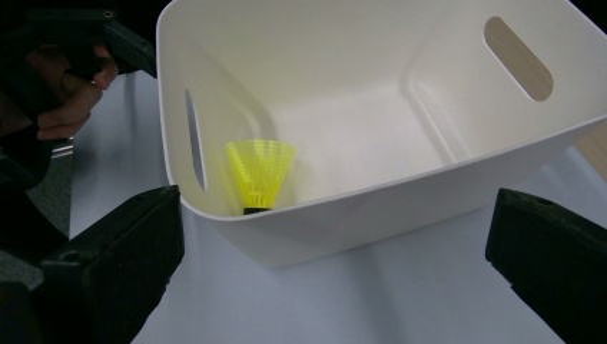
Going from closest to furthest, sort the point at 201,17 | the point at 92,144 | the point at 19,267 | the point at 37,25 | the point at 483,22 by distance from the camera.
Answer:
the point at 37,25 → the point at 201,17 → the point at 483,22 → the point at 92,144 → the point at 19,267

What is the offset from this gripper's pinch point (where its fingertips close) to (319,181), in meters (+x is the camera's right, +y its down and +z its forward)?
(0.008, 0.003, 0.195)

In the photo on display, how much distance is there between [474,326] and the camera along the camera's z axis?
0.245 m

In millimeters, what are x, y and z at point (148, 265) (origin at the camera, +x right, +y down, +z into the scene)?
(-33, 20, 66)

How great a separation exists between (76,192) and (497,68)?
1.358 ft

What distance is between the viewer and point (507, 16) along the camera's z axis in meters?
0.241

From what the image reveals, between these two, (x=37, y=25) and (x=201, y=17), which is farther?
(x=201, y=17)

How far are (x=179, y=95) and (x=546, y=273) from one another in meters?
0.208

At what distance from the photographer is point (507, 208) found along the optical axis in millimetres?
77

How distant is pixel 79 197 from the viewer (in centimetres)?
31.4

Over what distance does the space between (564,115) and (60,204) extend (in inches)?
51.47

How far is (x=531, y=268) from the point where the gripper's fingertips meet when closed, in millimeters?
62

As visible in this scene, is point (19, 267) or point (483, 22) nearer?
point (483, 22)

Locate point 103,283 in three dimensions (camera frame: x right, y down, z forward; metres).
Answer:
(-0.035, 0.019, 0.054)

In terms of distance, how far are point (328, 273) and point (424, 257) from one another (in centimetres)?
8.5

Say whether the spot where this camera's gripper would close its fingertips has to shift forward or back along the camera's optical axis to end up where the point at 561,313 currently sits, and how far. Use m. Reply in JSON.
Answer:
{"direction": "back", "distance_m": 0.046}

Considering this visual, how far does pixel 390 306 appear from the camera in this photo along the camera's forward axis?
255mm

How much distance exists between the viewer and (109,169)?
32.7 centimetres

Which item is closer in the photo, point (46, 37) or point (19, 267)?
point (46, 37)

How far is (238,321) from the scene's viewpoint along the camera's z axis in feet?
0.835

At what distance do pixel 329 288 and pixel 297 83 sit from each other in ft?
0.663

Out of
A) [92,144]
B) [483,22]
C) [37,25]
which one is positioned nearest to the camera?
[37,25]

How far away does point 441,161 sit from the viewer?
12.04 inches

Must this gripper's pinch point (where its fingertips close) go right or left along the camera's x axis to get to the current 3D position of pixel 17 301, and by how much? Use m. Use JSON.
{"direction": "left", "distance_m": 0.051}

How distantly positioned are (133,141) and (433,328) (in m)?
0.345

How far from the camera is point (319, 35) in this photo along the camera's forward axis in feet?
0.939

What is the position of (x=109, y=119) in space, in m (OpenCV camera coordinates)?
(-0.224, -0.060, 0.358)
